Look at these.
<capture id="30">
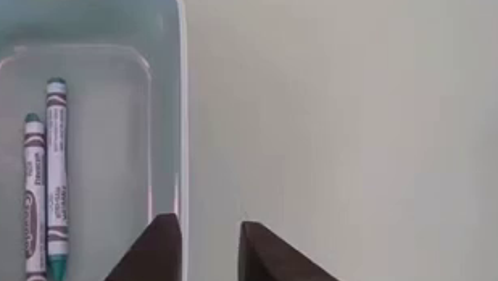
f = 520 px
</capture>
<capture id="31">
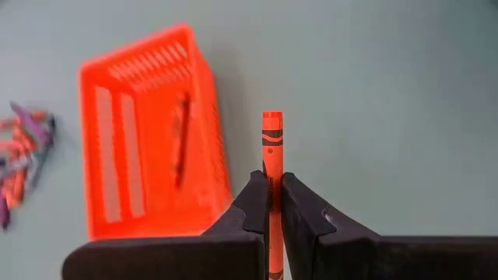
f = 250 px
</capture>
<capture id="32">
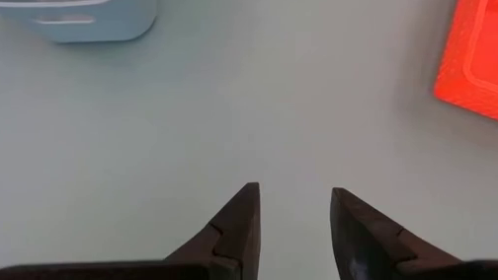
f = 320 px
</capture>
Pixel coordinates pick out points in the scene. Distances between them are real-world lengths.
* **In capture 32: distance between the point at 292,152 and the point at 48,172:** 172 mm
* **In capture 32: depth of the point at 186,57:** 243 mm
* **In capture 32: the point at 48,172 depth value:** 230 mm
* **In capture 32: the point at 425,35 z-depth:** 244 mm
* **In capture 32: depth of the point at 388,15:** 247 mm
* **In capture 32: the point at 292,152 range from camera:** 229 mm
